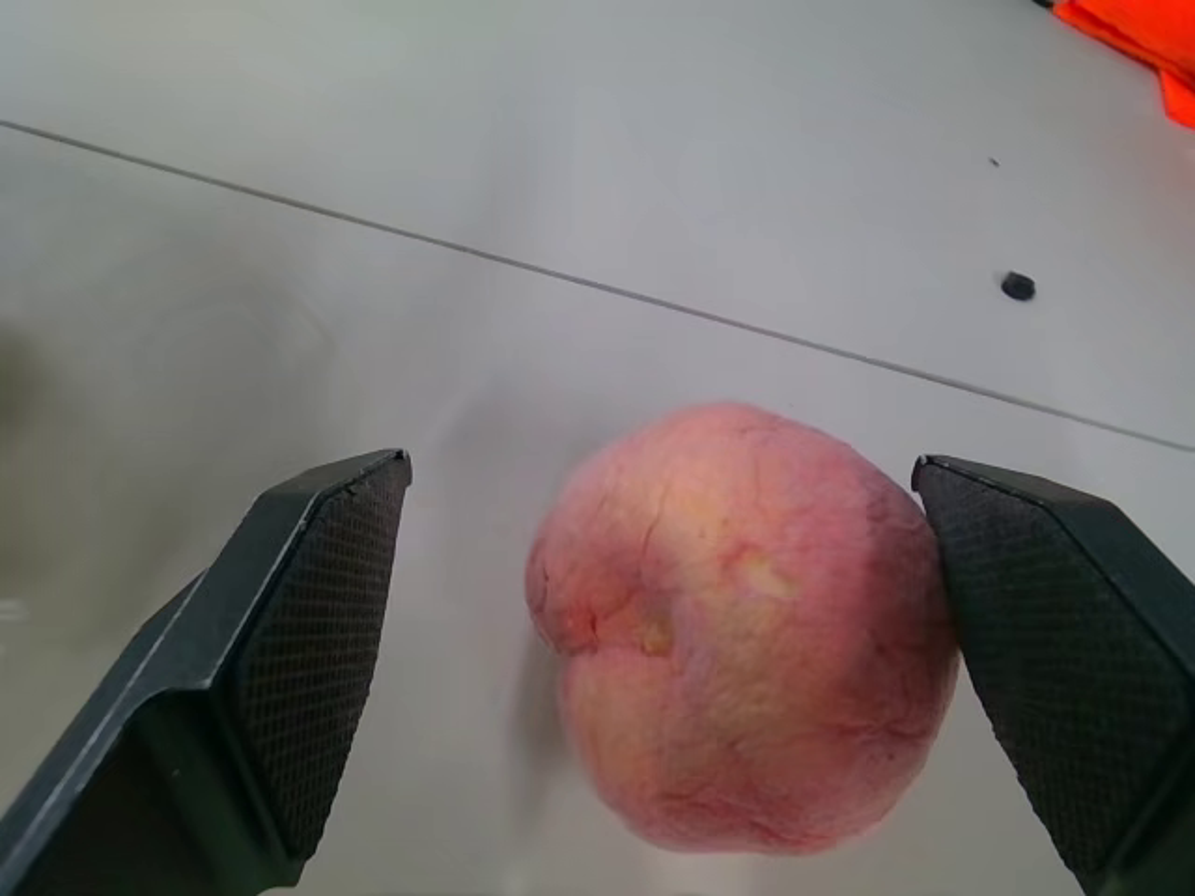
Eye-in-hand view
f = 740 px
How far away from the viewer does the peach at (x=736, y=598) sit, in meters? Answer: 0.083 m.
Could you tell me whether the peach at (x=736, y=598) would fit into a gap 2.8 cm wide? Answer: No.
